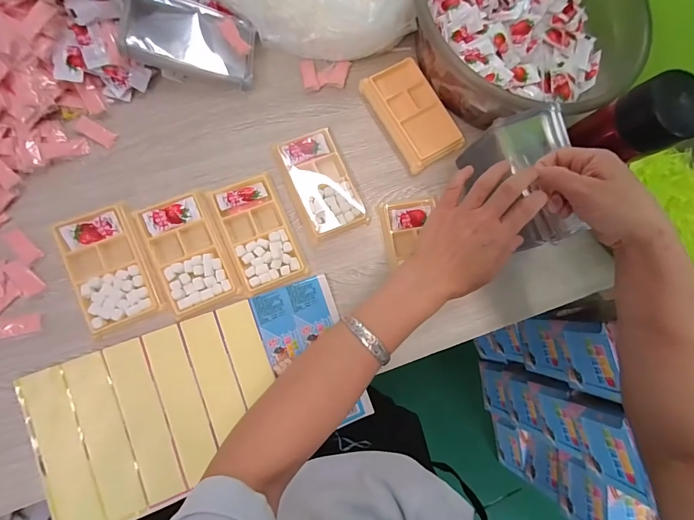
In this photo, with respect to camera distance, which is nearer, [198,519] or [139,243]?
[198,519]

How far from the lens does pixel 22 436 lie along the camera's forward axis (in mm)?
371

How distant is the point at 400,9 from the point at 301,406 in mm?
440

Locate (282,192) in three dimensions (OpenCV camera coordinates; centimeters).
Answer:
(-8.0, -8.4, 44.4)

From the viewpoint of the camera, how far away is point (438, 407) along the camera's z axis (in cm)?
117.9

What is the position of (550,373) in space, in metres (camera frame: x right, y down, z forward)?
(0.447, 0.249, 0.782)

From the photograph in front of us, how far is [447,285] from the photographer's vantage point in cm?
33.0

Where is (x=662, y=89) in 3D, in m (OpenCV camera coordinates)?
(0.294, -0.159, 0.332)

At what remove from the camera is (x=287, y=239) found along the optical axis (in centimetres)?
42.5

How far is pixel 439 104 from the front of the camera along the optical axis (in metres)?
0.469

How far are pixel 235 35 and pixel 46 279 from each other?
0.361m

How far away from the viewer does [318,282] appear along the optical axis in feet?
1.387

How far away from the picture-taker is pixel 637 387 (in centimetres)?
33.4

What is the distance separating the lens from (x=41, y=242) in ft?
1.303

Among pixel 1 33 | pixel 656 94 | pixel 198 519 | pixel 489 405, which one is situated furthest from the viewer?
pixel 489 405

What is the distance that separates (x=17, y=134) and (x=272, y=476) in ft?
1.516

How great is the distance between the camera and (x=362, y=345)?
0.305 m

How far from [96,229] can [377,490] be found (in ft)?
1.353

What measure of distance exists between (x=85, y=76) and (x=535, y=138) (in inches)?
20.70

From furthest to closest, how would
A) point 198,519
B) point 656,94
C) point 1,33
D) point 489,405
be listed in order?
1. point 489,405
2. point 1,33
3. point 656,94
4. point 198,519

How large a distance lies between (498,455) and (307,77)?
1.146 metres

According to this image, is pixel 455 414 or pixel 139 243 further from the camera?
pixel 455 414

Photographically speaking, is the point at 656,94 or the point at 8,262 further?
the point at 8,262
